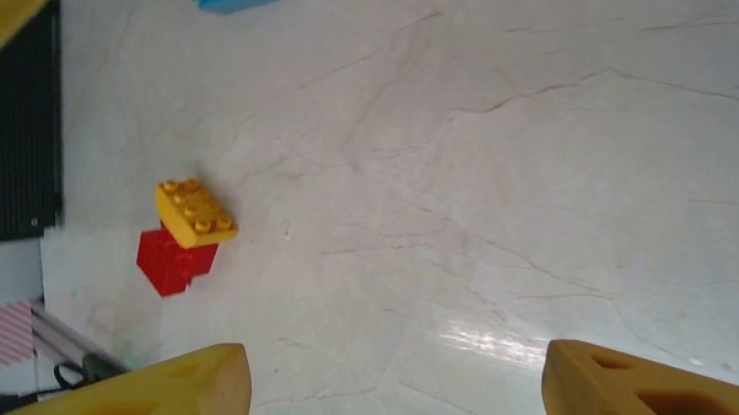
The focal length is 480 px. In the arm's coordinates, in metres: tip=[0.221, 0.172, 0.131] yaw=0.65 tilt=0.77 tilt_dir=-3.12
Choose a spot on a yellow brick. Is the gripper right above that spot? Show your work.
Yellow brick: at (194, 210)
Going straight down, the gripper lands at: (586, 264)
Error right in the image ~ -0.254 m
Error up in the image ~ 0.011 m
Image right, in the arm's axes = (cos(yaw), sin(yaw)) = (cos(0.65), sin(0.65)) = (0.796, 0.605)
Image up, in the arm's axes = (-sin(yaw), cos(yaw)) = (-0.605, 0.796)
Move = error right * image right + error up * image up = -0.254 * (0.796, 0.605) + 0.011 * (-0.605, 0.796) = (-0.209, -0.145) m
New position = tip + move = (0.221, 0.172) + (-0.209, -0.145) = (0.012, 0.027) m
Distance to move = sqrt((-0.209)**2 + (-0.145)**2) = 0.254 m
Lined up (within 0.02 m)? 0.254 >= 0.02, so no
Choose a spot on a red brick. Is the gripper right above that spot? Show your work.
Red brick: at (166, 258)
Going straight down, the gripper lands at: (586, 264)
Error right in the image ~ -0.300 m
Error up in the image ~ -0.027 m
Image right, in the arm's axes = (cos(yaw), sin(yaw)) = (cos(0.65), sin(0.65)) = (0.796, 0.605)
Image up, in the arm's axes = (-sin(yaw), cos(yaw)) = (-0.605, 0.796)
Move = error right * image right + error up * image up = -0.300 * (0.796, 0.605) + (-0.027) * (-0.605, 0.796) = (-0.222, -0.203) m
New position = tip + move = (0.221, 0.172) + (-0.222, -0.203) = (-0.001, -0.031) m
Distance to move = sqrt((-0.222)**2 + (-0.203)**2) = 0.301 m
Lined up (within 0.02 m)? 0.301 >= 0.02, so no
